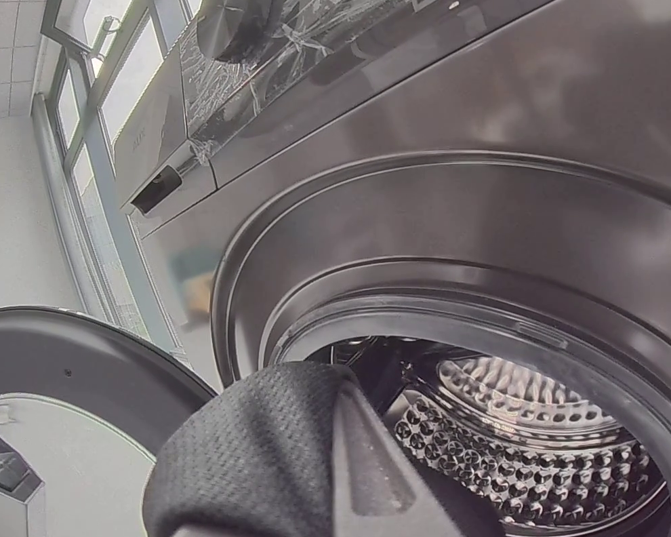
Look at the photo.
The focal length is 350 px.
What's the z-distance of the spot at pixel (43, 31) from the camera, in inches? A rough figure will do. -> about 71 inches
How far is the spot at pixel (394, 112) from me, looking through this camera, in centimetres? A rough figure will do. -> about 13 centimetres
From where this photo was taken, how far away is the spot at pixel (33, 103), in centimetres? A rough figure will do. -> about 287 centimetres
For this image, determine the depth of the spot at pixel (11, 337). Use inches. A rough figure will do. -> about 10 inches
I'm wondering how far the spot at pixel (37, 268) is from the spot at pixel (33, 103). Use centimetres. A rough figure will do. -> about 191 centimetres
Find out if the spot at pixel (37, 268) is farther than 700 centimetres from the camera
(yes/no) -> no
